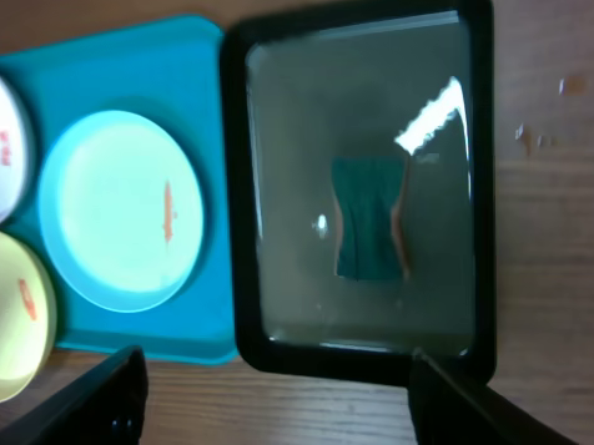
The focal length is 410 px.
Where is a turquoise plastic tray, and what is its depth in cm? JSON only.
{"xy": [139, 70], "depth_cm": 37.4}
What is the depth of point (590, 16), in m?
0.258
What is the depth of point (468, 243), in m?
0.292
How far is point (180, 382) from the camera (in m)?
0.396
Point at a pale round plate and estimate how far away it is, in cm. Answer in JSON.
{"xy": [120, 196], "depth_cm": 39.0}
